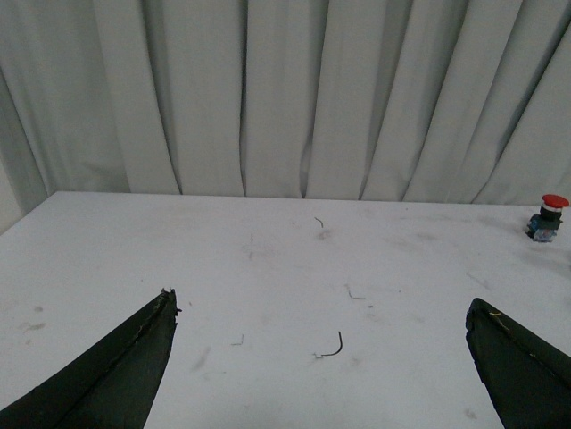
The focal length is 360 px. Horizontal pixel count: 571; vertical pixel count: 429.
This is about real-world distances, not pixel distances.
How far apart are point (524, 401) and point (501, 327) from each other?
0.053 ft

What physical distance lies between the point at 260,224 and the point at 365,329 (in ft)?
0.874

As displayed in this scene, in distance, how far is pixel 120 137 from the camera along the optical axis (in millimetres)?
604

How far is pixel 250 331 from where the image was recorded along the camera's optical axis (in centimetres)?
41.6

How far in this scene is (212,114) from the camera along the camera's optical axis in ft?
1.912

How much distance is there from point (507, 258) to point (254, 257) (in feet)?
1.312

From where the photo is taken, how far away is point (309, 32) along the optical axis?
510mm

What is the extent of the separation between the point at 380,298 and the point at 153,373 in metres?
0.423

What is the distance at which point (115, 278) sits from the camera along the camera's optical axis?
487 millimetres

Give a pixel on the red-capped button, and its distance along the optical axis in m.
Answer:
(549, 217), 0.586 m

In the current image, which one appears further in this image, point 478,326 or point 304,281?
point 304,281

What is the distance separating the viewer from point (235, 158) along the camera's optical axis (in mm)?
639

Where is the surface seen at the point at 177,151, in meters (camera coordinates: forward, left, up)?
(0.633, 0.194, 0.121)

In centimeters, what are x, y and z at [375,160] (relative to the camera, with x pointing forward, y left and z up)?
(64.5, -16.2, 10.7)

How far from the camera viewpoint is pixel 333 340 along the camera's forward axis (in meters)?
0.410

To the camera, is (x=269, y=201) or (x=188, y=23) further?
(x=269, y=201)

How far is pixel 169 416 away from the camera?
32.6 centimetres

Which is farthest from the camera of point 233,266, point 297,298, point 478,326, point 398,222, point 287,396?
point 398,222

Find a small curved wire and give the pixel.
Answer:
[341,346]
